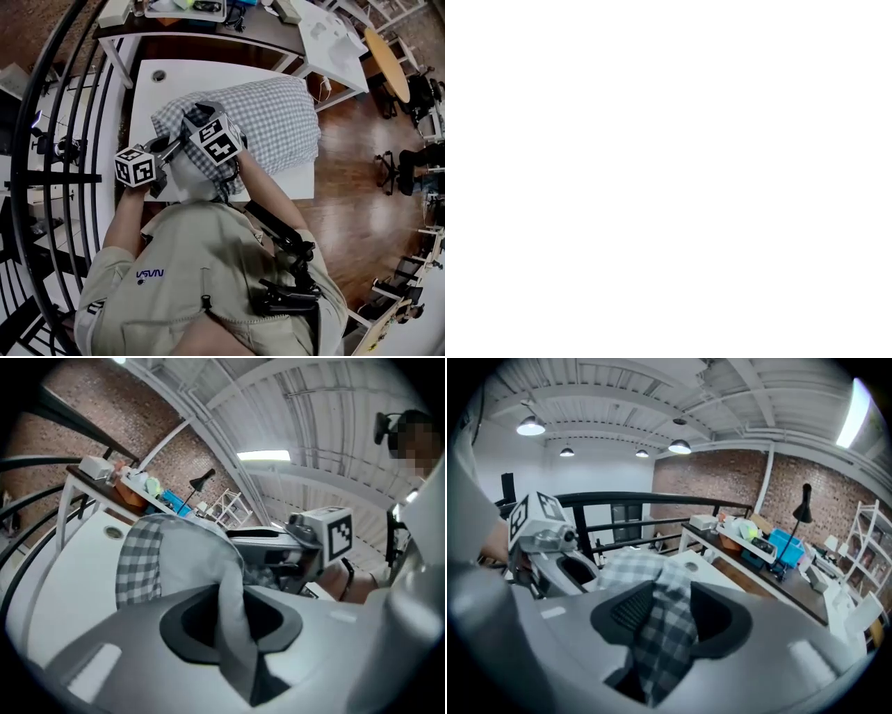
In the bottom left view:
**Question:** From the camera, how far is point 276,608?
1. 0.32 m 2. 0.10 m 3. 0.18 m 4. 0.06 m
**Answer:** 4.

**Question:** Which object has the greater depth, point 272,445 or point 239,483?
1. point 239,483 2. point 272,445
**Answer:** 1.

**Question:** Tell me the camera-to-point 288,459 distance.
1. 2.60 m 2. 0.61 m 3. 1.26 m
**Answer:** 3.

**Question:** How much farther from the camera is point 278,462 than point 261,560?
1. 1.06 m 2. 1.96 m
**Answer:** 2.

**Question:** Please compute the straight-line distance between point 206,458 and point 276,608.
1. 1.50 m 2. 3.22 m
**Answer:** 2.

